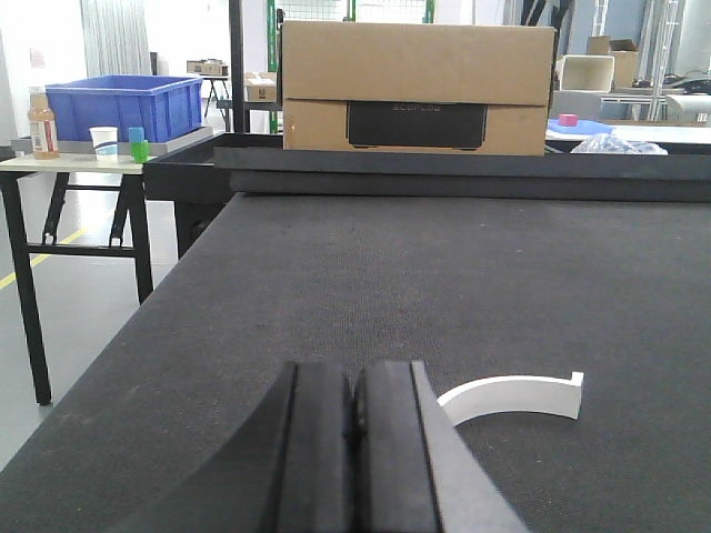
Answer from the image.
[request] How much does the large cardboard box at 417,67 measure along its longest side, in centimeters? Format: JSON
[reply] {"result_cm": 44.9}
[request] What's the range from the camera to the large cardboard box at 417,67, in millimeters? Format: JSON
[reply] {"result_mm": 904}
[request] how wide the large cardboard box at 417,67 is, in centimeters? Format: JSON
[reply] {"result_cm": 21.0}
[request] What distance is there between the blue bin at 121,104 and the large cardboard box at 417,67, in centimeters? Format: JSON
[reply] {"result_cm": 83.7}
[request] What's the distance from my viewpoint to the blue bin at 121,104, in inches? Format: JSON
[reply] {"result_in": 54.8}
